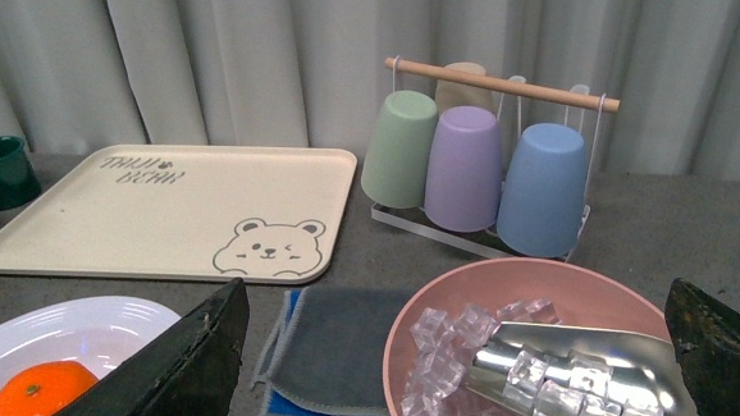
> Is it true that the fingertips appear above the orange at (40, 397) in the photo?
yes
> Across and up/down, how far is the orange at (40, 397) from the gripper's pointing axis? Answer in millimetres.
left by 252mm, down by 226mm
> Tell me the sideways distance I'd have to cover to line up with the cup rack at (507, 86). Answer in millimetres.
right by 93mm
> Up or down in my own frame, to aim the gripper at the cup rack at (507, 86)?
down
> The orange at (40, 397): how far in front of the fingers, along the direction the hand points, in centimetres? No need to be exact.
14cm
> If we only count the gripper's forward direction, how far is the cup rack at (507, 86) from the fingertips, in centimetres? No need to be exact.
41cm
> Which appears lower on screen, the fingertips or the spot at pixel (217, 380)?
the spot at pixel (217, 380)
